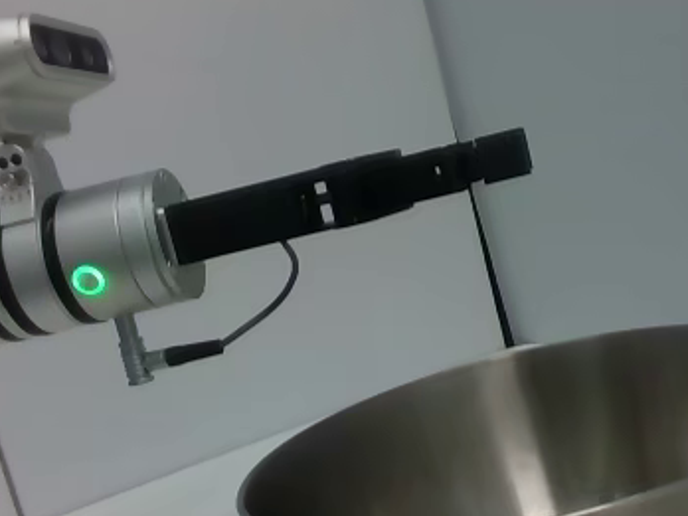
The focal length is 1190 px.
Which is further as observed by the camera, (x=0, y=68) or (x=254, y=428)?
(x=254, y=428)

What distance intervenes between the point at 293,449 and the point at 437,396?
81 mm

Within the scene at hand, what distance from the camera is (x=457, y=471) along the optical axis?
52.4 centimetres

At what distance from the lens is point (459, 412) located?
531 millimetres

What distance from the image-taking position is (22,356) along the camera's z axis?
838 mm

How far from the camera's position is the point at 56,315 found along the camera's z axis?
51.0 centimetres

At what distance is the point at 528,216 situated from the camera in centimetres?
93.5

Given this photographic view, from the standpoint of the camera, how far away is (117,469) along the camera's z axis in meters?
0.867

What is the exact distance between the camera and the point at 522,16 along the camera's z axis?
2.835 feet

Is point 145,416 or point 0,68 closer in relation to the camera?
point 0,68

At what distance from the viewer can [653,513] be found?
329 millimetres

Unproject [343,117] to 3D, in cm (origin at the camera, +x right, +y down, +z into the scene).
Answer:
(0.0, -10.9, 93.7)

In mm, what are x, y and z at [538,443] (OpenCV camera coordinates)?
(87, 83, 525)

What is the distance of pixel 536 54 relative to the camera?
863 mm

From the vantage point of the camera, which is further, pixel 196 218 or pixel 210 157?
pixel 210 157

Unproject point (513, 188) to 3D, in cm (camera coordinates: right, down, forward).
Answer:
(13.3, -5.5, 94.2)

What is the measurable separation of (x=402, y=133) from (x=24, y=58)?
504 millimetres

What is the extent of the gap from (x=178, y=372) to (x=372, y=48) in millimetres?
293

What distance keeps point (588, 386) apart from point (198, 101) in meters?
0.457

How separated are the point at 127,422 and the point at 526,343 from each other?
1.109ft

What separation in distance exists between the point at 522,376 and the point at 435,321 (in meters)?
0.444
